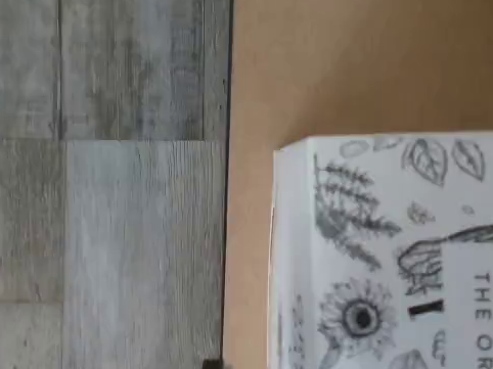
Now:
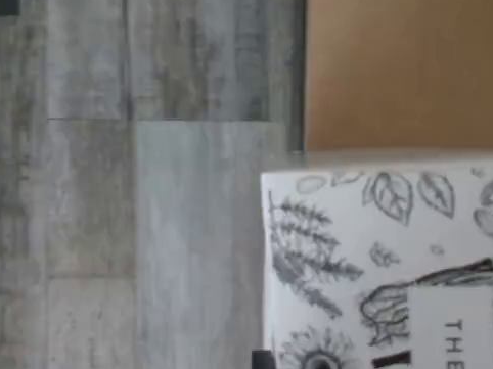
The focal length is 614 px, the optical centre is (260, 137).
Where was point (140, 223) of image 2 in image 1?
[70, 246]
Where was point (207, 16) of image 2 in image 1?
[142, 36]
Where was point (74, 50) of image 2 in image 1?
[6, 68]
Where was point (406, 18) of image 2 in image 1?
[329, 34]
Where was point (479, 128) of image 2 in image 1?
hidden
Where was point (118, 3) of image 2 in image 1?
[52, 22]
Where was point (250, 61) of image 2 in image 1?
[185, 81]
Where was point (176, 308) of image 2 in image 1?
[105, 335]
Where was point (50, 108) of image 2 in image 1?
out of view
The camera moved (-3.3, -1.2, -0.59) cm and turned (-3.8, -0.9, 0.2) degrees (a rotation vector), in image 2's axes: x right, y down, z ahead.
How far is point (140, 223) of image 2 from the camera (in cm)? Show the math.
Match in image 1: (70, 246)
Lens distortion: small
Without the rotation = (70, 246) rotated by (3.8, 0.9, -0.2) degrees = (83, 205)
Parallax in x = 83 - 140 = -57 px
Pixels from centre = 83 - 260 = -177 px
Depth = (focal length * move right - pixels from centre * move ahead) / parallax = (614 * (-3.3) - (-177) * (-0.59)) / (-57) = (-2026.2 - 104.43) / (-57) = -2130.63 / (-57) = 37.4 cm
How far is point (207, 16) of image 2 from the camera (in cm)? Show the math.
Match in image 1: (142, 36)
Lens distortion: small
Without the rotation = (142, 36) rotated by (3.8, 0.9, -0.2) degrees = (150, -6)
Parallax in x = 150 - 207 = -57 px
Pixels from centre = 150 - 260 = -110 px
Depth = (focal length * move right - pixels from centre * move ahead) / parallax = (614 * (-3.3) - (-110) * (-0.59)) / (-57) = (-2026.2 - 64.9) / (-57) = -2091.1 / (-57) = 36.7 cm
